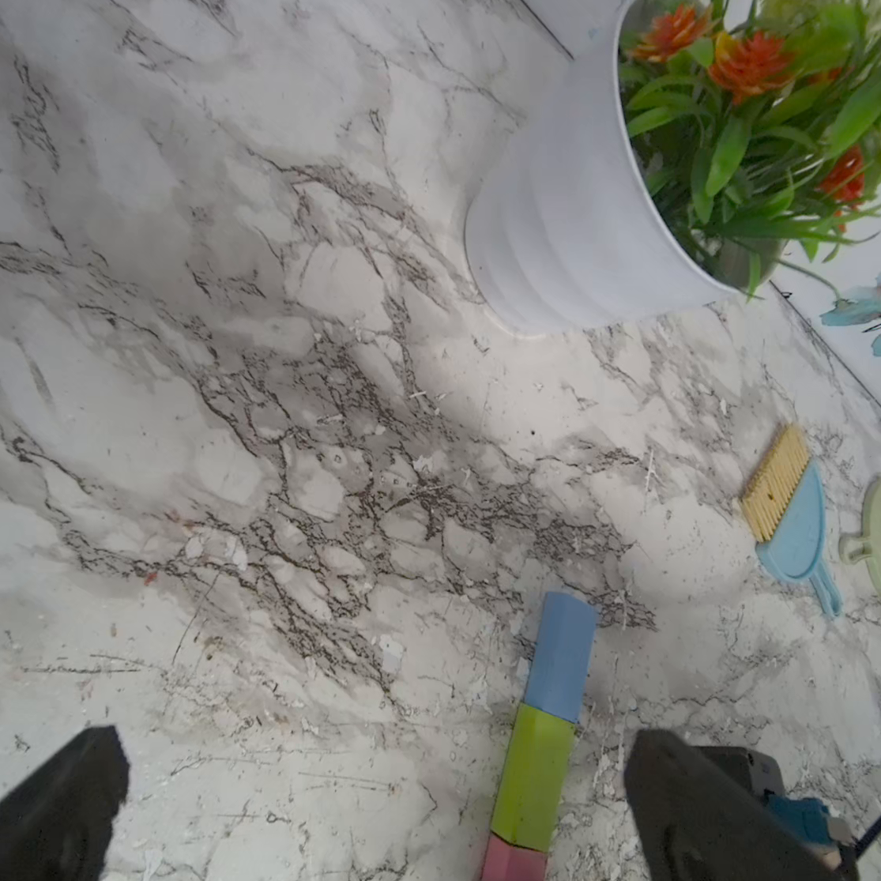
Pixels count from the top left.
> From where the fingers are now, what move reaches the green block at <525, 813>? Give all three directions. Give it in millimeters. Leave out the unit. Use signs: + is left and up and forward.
[-77, -183, 98]
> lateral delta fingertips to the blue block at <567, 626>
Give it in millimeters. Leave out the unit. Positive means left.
-109
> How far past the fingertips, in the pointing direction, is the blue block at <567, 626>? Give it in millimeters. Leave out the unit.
160
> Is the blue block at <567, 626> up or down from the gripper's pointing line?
down
